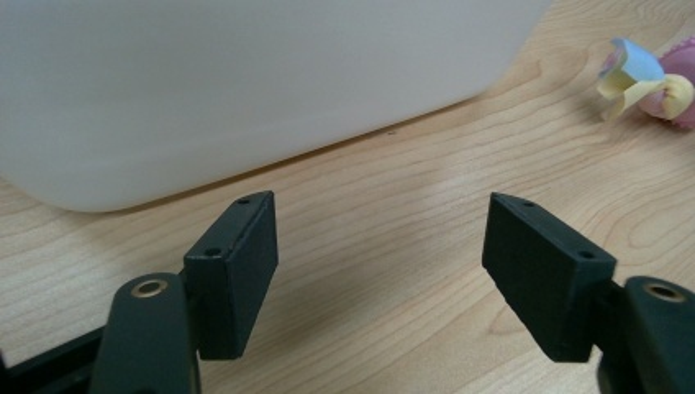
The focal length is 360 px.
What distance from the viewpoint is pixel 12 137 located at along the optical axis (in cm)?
9.7

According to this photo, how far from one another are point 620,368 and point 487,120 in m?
0.173

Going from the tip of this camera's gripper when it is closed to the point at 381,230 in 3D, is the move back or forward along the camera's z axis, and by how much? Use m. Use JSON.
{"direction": "forward", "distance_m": 0.052}

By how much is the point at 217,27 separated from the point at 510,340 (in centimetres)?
15.7

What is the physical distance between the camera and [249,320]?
79 mm

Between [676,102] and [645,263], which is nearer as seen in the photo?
[645,263]

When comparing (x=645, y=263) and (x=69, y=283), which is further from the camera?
(x=645, y=263)

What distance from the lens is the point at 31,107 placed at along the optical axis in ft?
0.296

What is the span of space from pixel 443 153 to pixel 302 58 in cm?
10.5

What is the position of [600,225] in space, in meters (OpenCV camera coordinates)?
(0.133, 0.015, 0.186)

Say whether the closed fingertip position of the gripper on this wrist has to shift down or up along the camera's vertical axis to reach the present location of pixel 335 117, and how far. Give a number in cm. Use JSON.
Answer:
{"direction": "up", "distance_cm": 4.2}

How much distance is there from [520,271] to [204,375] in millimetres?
112

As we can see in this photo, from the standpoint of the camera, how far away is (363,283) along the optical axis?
0.499ft

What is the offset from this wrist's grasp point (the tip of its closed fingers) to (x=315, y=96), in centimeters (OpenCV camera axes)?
(-2.2, -4.6, 2.4)

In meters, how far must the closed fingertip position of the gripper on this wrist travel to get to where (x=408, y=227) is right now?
0.059

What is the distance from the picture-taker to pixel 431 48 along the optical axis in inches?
5.78

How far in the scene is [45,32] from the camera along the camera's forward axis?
0.251ft

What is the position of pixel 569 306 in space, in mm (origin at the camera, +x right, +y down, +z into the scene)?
(44, 21, 70)

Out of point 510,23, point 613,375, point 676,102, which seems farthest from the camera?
point 676,102

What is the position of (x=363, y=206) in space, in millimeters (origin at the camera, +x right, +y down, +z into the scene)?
(7, 4, 171)

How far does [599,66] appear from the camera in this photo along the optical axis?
259mm

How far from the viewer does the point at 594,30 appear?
28.5cm

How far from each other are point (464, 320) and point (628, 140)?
0.172 m

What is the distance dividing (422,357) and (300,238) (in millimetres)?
69

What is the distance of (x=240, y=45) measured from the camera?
0.102 m

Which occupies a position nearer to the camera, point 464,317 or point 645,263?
point 464,317

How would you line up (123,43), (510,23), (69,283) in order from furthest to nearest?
(510,23) → (69,283) → (123,43)
